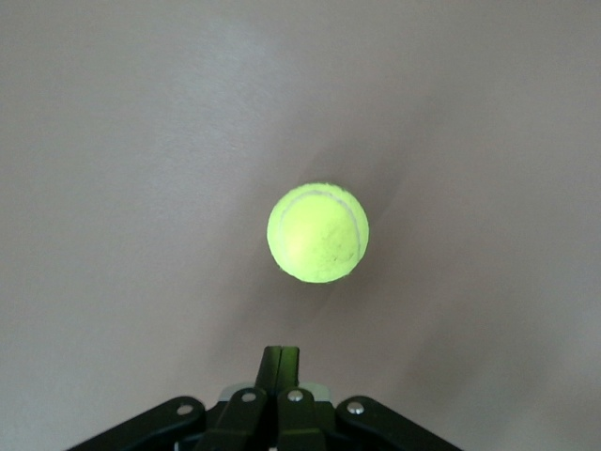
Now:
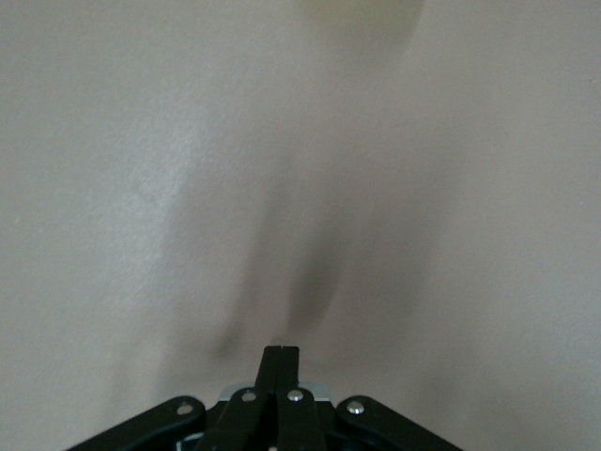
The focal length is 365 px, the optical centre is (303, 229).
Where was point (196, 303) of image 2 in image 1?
[361, 64]
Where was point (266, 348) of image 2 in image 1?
on the gripper
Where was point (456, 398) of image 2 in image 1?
[494, 184]
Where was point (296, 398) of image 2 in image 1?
on the gripper
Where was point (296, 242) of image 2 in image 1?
[429, 46]
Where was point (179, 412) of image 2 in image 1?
on the gripper
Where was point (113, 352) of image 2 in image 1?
[305, 78]
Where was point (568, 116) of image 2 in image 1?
out of view
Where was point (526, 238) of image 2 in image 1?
[572, 94]
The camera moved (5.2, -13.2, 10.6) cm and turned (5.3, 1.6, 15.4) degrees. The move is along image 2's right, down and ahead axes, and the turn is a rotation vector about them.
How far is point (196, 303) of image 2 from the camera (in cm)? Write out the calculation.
Match in image 1: (361, 64)
Lens distortion: small
Without the rotation = (361, 64) rotated by (-5.3, -1.6, -15.4) degrees = (309, 95)
Disparity in y = 95 - 303 = -208 px
Pixels from centre = 95 - 229 = -134 px
Depth = (focal length * move down - pixels from centre * move ahead) / disparity = (365 * (-13.2) - (-134) * 10.6) / (-208) = (-4818 - (-1420.4)) / (-208) = -3397.6 / (-208) = 16.3 cm
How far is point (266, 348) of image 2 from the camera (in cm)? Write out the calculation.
Match in image 1: it moves with the camera, so can't triangulate
Estimated depth ≈ 16.0 cm
